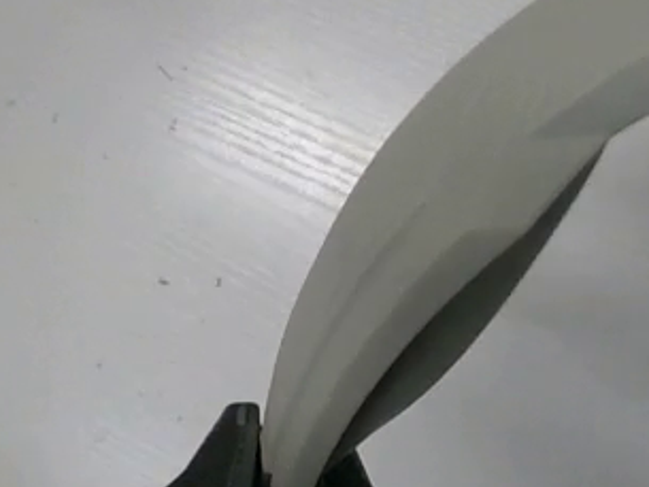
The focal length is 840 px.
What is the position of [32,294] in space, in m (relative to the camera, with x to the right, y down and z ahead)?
(-0.137, 0.024, 0.390)

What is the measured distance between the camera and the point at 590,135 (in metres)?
0.086

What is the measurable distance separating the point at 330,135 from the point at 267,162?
30mm

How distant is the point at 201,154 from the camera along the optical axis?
0.377 m

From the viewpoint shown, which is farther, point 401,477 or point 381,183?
point 401,477

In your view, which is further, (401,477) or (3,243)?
(3,243)

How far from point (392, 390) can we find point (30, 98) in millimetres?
336

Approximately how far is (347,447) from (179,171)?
0.948 feet

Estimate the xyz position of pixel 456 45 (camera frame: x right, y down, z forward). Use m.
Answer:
(0.054, -0.081, 0.357)

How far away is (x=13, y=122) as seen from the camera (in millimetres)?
395

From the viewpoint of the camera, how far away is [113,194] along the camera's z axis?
1.260ft

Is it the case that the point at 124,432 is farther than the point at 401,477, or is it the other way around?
the point at 124,432

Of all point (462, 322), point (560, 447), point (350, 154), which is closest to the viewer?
point (462, 322)

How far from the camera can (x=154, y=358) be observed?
37.8cm

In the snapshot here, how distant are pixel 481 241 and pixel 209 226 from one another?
0.966 ft

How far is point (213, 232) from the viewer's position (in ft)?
1.228

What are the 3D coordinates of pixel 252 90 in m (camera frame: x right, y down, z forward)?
(-0.032, -0.066, 0.373)

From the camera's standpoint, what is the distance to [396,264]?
9.1 cm

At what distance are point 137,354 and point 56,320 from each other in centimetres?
4.3

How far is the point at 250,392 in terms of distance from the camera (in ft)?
1.208

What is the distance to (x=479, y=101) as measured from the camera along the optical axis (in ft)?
0.317

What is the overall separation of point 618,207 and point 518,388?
3.30 inches

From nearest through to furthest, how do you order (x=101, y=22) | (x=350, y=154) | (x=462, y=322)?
(x=462, y=322)
(x=350, y=154)
(x=101, y=22)
